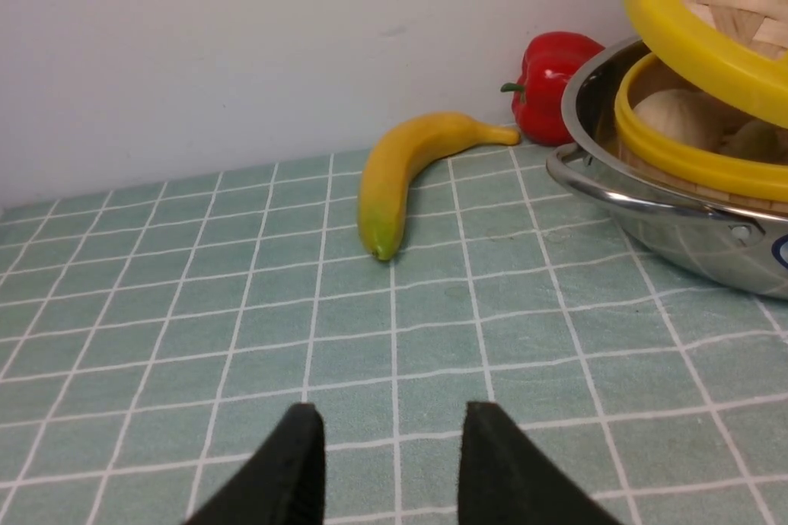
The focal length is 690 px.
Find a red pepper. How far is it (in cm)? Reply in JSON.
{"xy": [553, 73], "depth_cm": 47.5}
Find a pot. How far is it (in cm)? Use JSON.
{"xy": [686, 244], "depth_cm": 34.2}
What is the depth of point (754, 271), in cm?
32.7
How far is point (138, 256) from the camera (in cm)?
47.4
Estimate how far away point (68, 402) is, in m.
0.367
